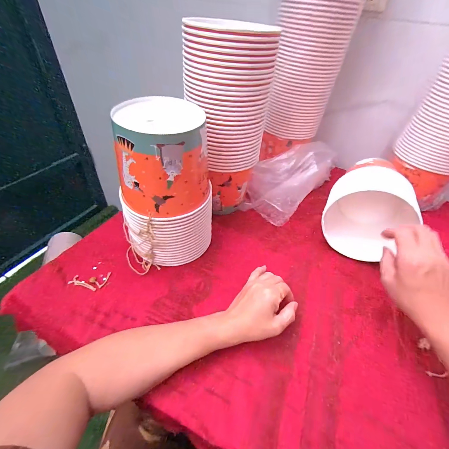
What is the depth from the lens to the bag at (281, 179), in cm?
60.0
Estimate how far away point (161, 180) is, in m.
0.336
